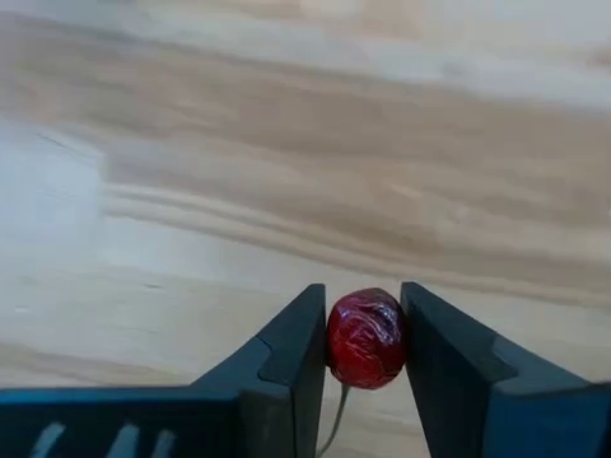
The estimated distance from the small red cherry near column 367, row 337 to the spot at column 511, row 132 is 9.0 cm.
A straight line from the spot at column 591, row 62 to the spot at column 59, row 22 would be 17.8 cm long.
Measured from the camera, the small red cherry near column 367, row 337 is 8.7 cm away.
Seen from the camera, of the spot at column 94, row 244 and the spot at column 591, row 62 the further one is the spot at column 94, row 244.
The segment joining the spot at column 273, row 18 and the spot at column 94, row 244 has a length of 10.0 cm.
